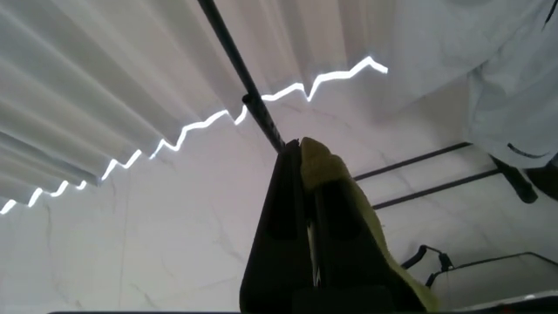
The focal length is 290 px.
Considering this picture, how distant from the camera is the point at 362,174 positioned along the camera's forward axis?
3.939ft

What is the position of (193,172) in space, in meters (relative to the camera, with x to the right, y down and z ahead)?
(-0.434, 0.074, 1.490)

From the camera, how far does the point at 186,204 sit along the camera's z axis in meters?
1.411

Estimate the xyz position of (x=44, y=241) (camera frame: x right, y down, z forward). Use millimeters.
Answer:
(-1317, 472, 1591)

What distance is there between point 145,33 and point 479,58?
1.080 m

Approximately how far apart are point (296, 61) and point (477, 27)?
80.5 centimetres

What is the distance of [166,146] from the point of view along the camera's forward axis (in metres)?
1.620

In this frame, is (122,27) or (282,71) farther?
(282,71)

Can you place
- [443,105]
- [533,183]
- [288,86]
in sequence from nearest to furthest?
[533,183], [443,105], [288,86]

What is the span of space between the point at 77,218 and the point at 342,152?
1512mm

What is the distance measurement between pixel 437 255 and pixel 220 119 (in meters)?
1.205

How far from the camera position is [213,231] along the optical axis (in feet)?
4.266

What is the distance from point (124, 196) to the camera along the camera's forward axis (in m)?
1.560

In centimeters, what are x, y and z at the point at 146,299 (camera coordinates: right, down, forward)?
(-57.6, 63.0, 124.7)

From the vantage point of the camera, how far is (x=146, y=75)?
49.41 inches

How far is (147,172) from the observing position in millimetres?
1589

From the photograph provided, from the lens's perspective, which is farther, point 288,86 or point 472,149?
point 288,86

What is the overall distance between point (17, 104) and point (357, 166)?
1.466m

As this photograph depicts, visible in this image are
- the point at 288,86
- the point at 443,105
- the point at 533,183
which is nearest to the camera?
the point at 533,183

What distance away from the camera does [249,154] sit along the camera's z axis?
4.690 ft

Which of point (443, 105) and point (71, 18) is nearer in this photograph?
point (71, 18)

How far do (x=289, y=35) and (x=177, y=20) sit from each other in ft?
1.447

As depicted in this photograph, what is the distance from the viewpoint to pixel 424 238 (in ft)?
3.357
